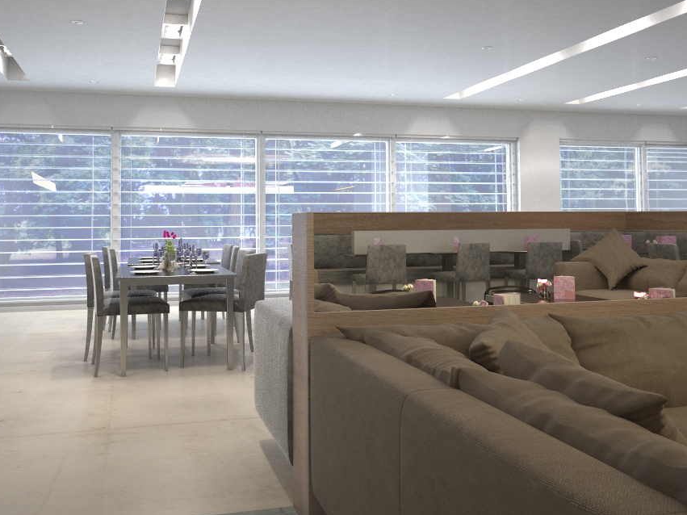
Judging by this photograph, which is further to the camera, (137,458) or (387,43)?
(387,43)

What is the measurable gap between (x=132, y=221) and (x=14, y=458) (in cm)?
570

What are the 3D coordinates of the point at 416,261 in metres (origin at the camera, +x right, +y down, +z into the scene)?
(0.24, 0.01, 2.40)

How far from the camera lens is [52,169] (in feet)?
26.9

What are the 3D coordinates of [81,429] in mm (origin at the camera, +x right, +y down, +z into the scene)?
(-1241, 814, 3448)

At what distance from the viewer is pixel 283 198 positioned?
899 cm

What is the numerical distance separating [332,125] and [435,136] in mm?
1439

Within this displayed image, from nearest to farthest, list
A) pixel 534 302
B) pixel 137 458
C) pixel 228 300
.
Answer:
1. pixel 534 302
2. pixel 137 458
3. pixel 228 300

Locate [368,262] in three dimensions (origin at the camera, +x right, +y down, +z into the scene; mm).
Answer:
(82, 16, 2356)

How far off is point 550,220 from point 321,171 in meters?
6.73

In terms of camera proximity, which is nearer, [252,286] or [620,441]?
[620,441]

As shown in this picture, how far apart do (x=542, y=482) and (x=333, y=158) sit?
8.29 m

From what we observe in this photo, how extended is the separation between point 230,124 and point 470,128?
3.22 meters

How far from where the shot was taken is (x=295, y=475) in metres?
2.50

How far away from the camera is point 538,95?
8.61m

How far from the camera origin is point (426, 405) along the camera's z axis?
4.66ft

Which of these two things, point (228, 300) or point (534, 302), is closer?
point (534, 302)

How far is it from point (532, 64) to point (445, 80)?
0.93 m

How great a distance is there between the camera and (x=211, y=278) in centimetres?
474

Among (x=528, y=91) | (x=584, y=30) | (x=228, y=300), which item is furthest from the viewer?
(x=528, y=91)

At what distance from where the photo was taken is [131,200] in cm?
847

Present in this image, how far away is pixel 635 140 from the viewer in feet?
33.6

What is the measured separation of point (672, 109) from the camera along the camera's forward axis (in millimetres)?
9814
